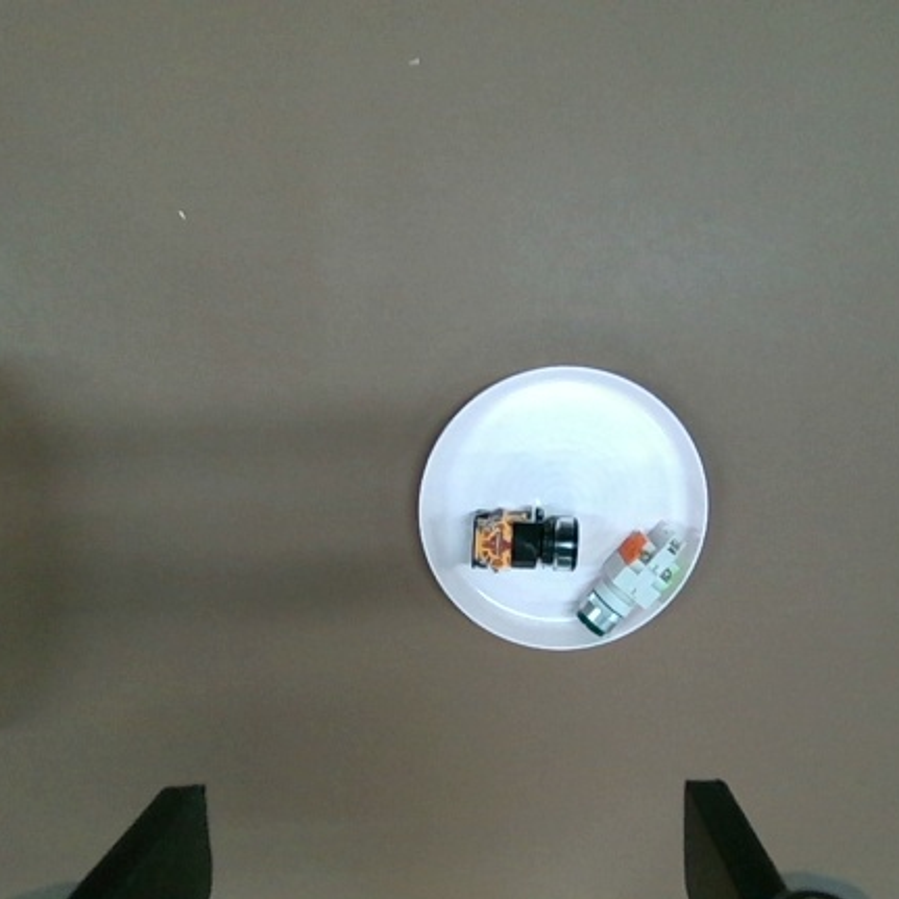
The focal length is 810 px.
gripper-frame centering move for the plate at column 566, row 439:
right 6 centimeters and up 6 centimeters
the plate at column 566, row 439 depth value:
52 centimeters
